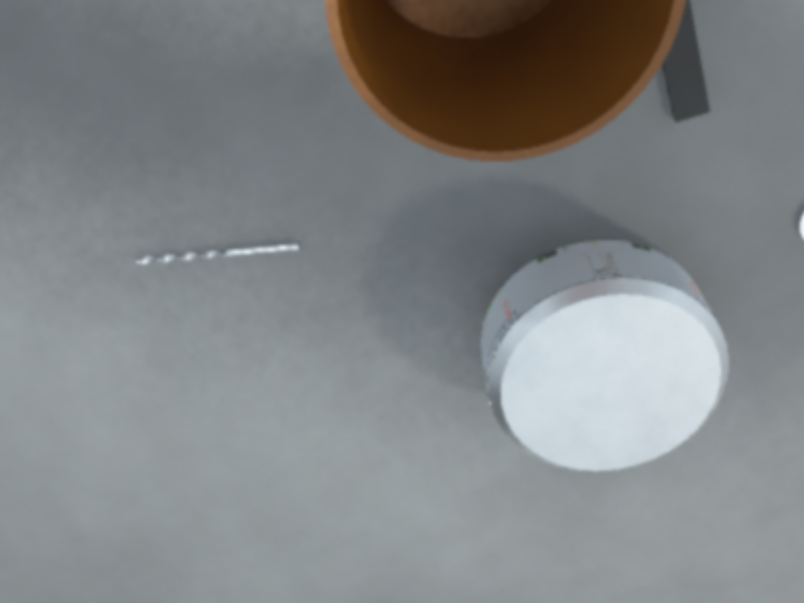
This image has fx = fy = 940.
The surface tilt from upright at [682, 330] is 90 deg.
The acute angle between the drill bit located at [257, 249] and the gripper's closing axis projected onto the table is 6 deg.
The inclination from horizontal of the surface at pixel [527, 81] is 88 deg.
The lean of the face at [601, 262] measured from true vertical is 0 deg.
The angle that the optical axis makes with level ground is 57 deg.
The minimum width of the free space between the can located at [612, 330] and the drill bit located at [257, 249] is 73 mm.
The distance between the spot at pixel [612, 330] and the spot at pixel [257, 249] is 128 mm.
